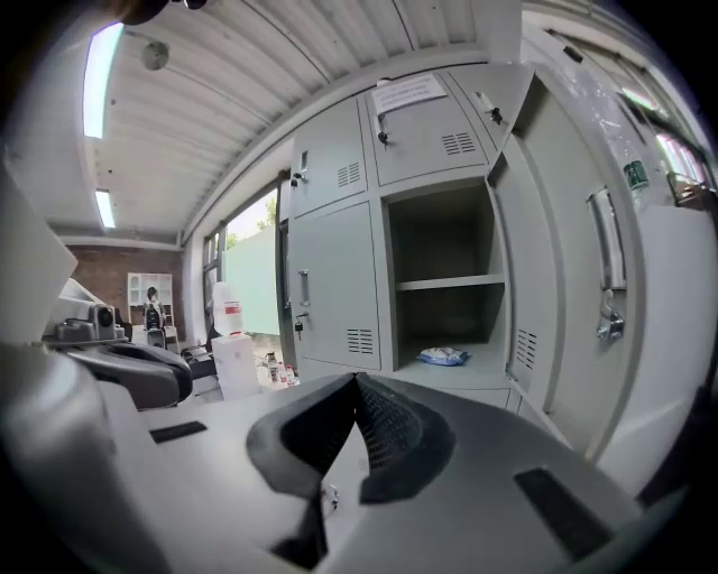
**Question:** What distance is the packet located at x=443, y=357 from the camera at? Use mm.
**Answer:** 365 millimeters

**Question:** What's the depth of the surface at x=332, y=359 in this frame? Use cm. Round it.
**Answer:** 44 centimeters

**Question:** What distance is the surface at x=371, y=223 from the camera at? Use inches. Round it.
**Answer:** 15 inches

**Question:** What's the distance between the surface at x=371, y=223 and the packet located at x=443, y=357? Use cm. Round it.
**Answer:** 36 centimeters

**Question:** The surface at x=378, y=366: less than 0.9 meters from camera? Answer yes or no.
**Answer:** yes

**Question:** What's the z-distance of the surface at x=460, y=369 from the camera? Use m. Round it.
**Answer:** 0.33 meters

